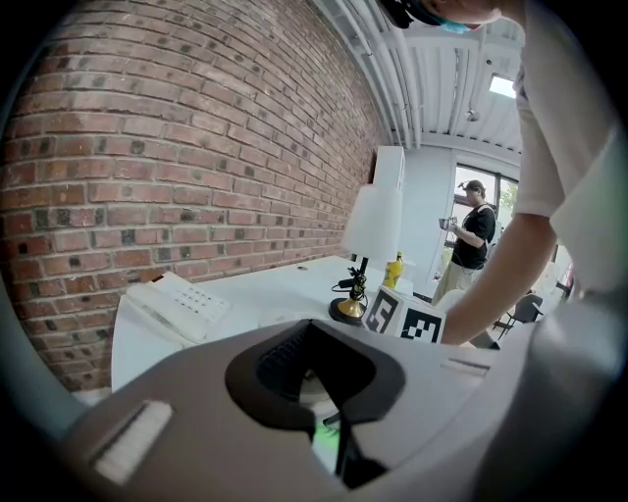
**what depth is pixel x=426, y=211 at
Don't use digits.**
Two hundred fifteen centimetres

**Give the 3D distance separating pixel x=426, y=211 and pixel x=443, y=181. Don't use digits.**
Sixty-five centimetres

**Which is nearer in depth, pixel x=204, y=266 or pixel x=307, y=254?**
Pixel x=204, y=266

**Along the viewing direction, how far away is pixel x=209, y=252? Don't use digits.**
Forty-six centimetres

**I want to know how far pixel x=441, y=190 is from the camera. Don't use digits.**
Two hundred centimetres

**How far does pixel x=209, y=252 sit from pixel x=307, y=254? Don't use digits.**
Sixty centimetres

